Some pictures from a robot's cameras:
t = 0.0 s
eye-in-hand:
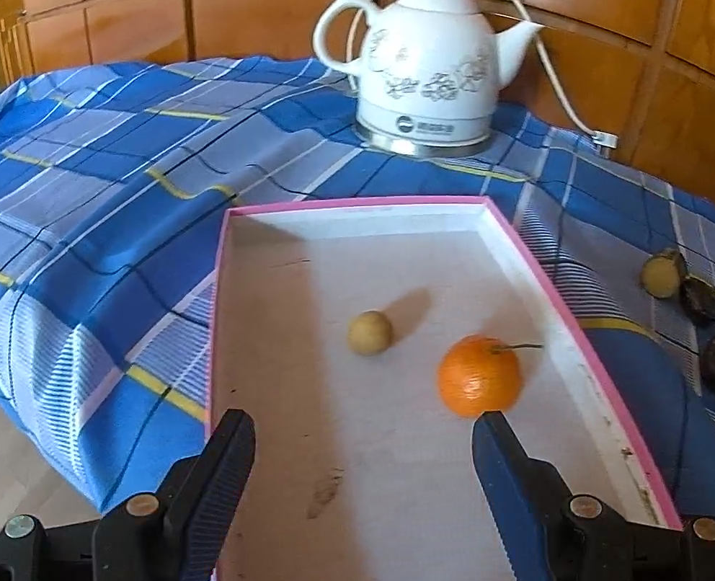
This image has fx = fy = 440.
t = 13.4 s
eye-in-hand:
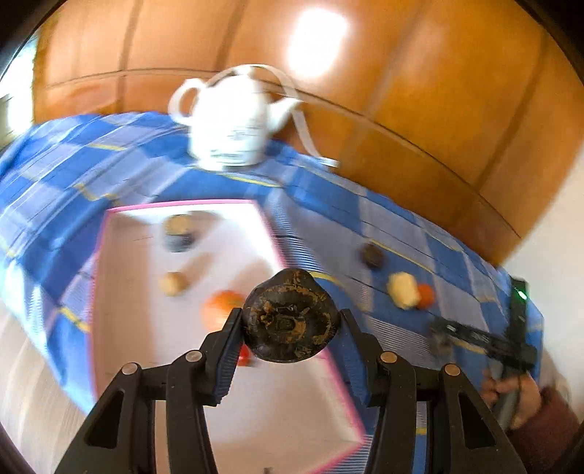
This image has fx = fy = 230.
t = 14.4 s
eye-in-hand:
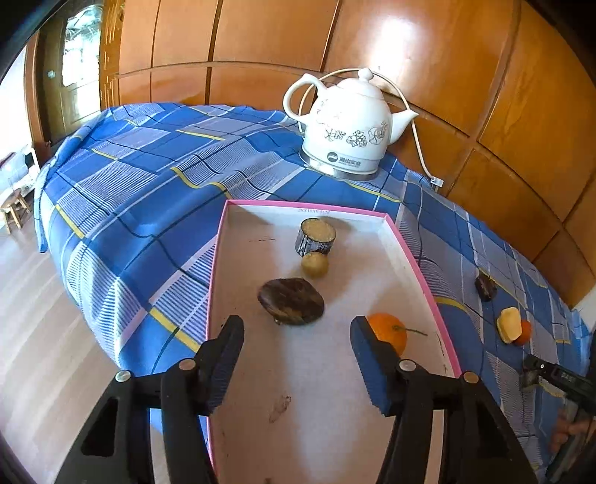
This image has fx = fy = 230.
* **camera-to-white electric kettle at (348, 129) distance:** 304 millimetres
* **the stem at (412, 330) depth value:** 189 millimetres
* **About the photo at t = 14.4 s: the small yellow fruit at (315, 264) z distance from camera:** 203 millimetres
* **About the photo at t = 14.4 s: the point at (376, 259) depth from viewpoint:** 242 millimetres
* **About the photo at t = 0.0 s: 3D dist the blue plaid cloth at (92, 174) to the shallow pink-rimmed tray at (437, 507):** 445 millimetres
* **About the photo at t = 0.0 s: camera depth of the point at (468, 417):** 198 millimetres
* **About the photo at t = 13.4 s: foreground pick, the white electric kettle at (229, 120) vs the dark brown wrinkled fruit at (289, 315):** the dark brown wrinkled fruit
